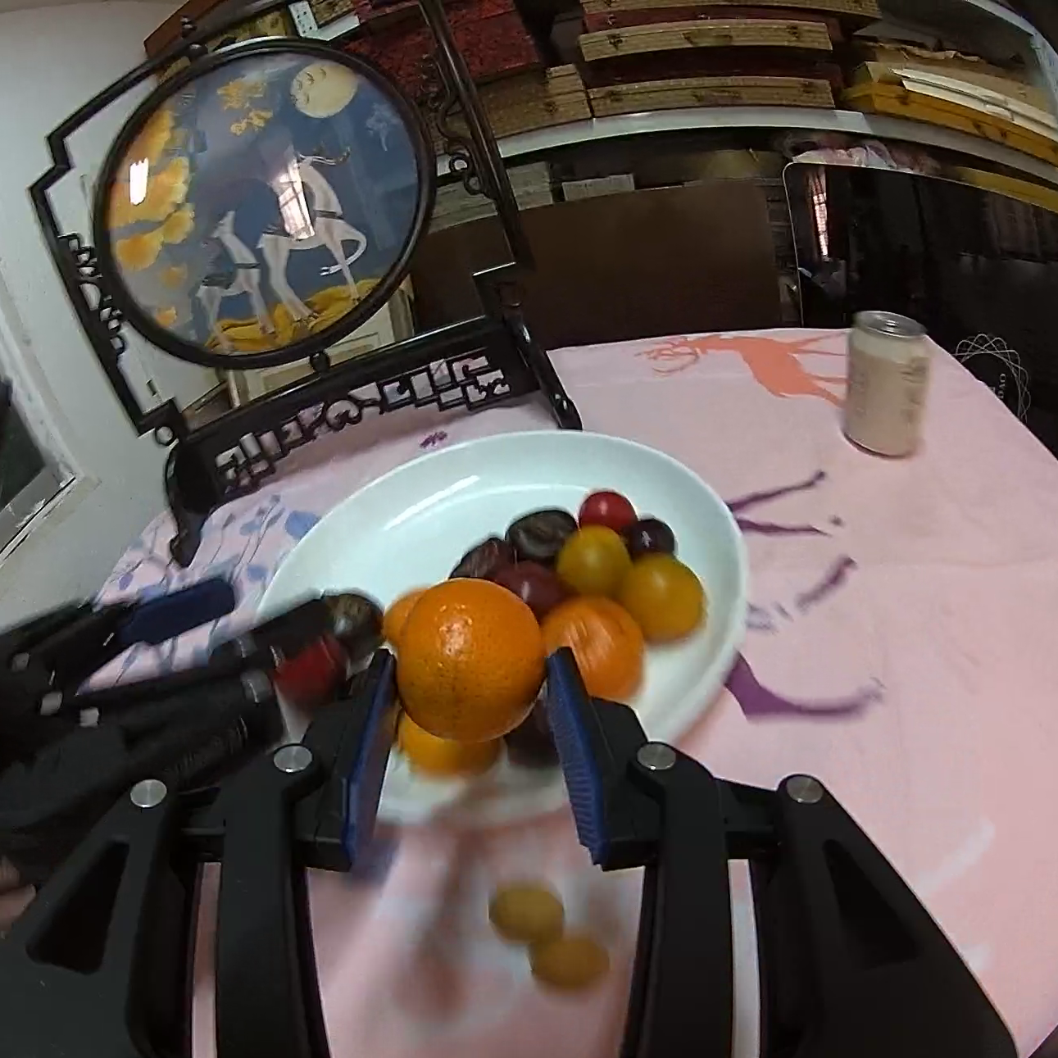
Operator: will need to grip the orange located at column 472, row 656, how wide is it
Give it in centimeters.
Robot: Approximately 3.5 centimeters
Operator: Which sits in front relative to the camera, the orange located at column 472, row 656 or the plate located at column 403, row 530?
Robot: The orange
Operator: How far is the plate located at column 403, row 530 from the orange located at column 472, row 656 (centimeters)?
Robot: Approximately 22.8 centimeters
